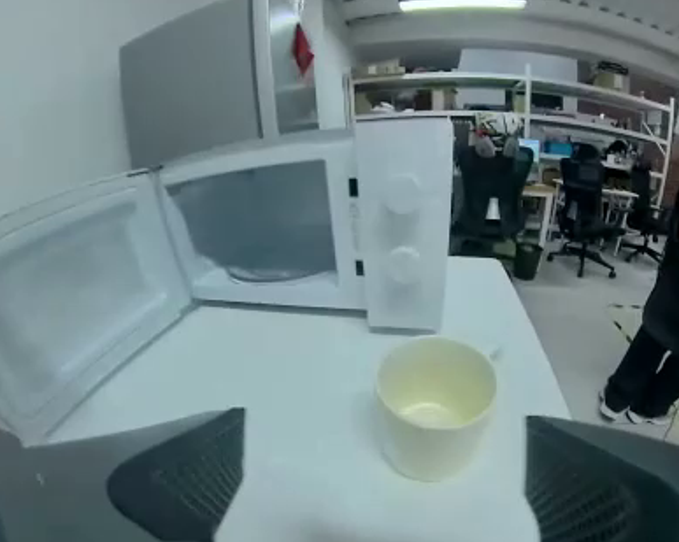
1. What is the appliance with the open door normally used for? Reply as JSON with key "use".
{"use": "heating food"}
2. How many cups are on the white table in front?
There is one cup on the table.
3. How far away from the viewer does the cup at (435, 404) sit? Report lengths in cm. Format: JSON
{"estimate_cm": 21.6}
4. Between the point at (297, 342) and the point at (502, 469), which is nearer the lens? Format: JSON
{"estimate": "point at (502, 469)"}
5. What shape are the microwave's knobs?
Round
